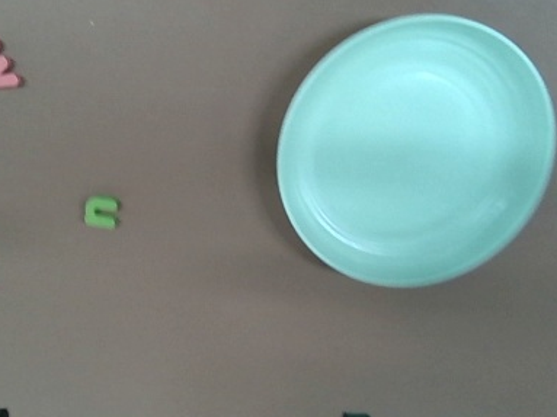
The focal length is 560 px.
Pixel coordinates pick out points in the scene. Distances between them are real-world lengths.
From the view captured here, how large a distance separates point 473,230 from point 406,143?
87mm

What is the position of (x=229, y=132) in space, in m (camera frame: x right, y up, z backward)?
(-0.037, 0.056, -0.420)

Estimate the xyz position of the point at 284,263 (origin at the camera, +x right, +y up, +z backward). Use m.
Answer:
(0.004, -0.045, -0.458)

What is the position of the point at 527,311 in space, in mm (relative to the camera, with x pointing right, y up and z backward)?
(207, -87, -492)

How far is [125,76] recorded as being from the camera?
0.40 metres

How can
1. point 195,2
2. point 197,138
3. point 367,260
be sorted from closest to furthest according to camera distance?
1. point 195,2
2. point 197,138
3. point 367,260

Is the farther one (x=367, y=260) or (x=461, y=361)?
(x=461, y=361)

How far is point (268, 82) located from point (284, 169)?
0.212ft

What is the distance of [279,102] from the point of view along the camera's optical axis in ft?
1.37

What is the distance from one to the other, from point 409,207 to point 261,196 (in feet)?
0.38

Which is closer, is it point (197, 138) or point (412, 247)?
point (197, 138)

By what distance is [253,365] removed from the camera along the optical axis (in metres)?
0.48

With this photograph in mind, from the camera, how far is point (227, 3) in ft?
1.29

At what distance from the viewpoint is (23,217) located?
16.66 inches

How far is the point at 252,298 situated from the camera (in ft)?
1.52

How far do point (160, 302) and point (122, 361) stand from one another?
6.6 cm

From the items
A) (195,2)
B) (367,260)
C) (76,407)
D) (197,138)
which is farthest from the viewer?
(76,407)

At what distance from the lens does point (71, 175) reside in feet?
1.37

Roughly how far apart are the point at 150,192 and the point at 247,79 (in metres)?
0.11

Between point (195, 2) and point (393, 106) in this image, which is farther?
point (393, 106)

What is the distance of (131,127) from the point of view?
1.347 ft

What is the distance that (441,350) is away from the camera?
1.628 ft

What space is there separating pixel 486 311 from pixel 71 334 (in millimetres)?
349
